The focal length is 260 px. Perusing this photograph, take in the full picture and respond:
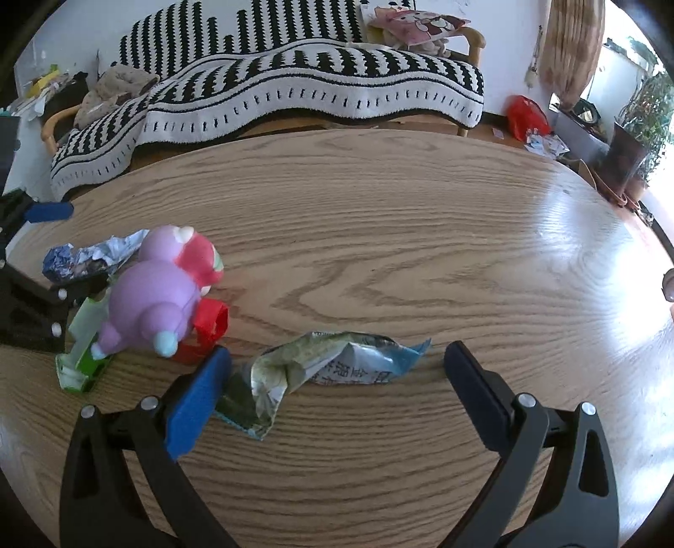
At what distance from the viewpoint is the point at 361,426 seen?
0.099 metres

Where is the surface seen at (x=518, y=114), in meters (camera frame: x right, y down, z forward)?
(1.335, -1.205, 1.283)

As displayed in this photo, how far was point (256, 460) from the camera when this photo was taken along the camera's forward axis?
0.089 m

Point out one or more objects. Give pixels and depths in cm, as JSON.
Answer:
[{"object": "counter", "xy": [379, 219], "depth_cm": 17.1}]

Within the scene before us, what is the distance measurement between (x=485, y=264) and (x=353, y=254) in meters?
0.088

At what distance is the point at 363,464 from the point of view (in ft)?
0.292

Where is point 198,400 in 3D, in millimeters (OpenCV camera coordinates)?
(-50, 44, 74)

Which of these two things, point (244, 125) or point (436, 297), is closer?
point (436, 297)

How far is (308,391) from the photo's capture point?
0.357ft

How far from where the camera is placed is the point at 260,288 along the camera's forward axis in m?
0.140

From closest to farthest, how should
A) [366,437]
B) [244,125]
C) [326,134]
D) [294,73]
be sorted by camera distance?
[366,437]
[326,134]
[294,73]
[244,125]

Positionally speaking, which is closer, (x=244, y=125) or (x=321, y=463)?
(x=321, y=463)

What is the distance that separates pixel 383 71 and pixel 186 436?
0.821m

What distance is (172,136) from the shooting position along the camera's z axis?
0.541 metres

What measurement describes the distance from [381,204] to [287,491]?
0.183 metres

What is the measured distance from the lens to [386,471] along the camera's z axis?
0.284 ft

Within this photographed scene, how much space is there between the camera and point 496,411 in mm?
63

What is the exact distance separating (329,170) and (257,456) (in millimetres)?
208
